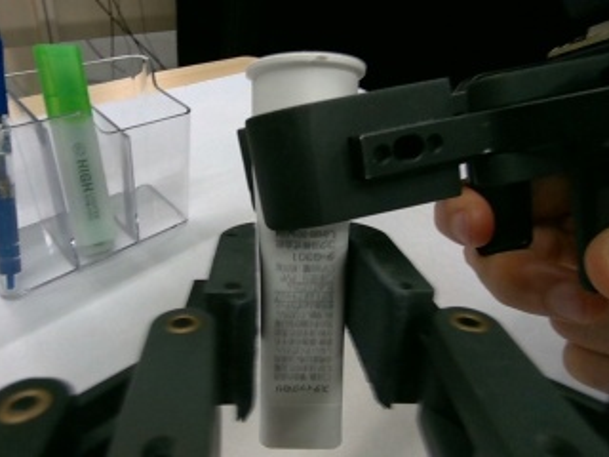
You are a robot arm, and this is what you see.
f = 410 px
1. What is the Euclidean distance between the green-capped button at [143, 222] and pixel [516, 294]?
I can't answer that: there isn't a green-capped button in the photo.
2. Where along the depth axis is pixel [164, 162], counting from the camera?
24.7 cm
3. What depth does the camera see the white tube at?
8.8 cm
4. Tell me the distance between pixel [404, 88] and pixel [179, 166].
20.0 cm
